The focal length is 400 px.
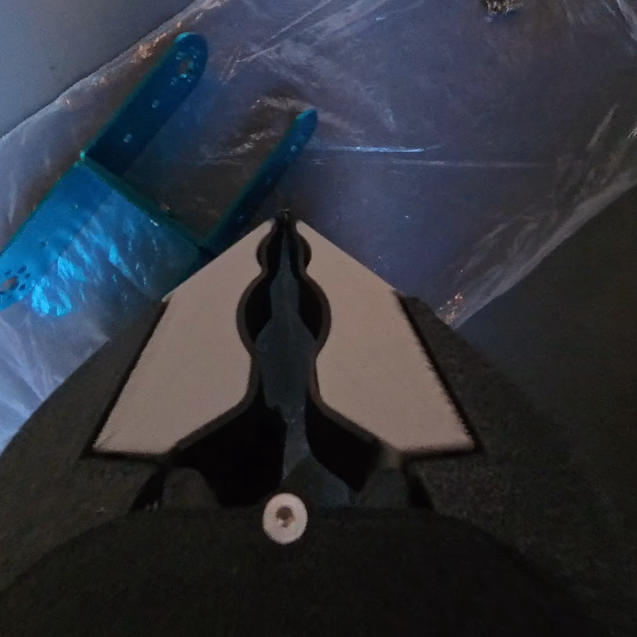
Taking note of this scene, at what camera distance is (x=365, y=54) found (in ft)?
0.493

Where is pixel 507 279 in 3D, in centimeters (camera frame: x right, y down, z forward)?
(7.0, -1.7, 15.3)

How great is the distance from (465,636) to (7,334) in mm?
172

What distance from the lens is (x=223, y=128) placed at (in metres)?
0.150

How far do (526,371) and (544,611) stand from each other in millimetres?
115

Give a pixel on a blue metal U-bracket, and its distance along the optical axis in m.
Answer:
(105,238), 0.149 m

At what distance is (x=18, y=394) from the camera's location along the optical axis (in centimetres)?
15.0

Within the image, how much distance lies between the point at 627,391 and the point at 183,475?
6.23 inches

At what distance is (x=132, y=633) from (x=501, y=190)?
162 mm

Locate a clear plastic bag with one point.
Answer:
[458, 95]

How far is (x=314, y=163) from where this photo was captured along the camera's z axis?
0.151 m

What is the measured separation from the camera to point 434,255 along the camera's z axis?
15.2cm

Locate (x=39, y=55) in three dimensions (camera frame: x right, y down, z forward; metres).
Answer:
(-0.120, -0.114, 0.147)

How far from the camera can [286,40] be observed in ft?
0.490

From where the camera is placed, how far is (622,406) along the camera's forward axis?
154 mm

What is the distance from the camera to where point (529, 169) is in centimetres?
15.2
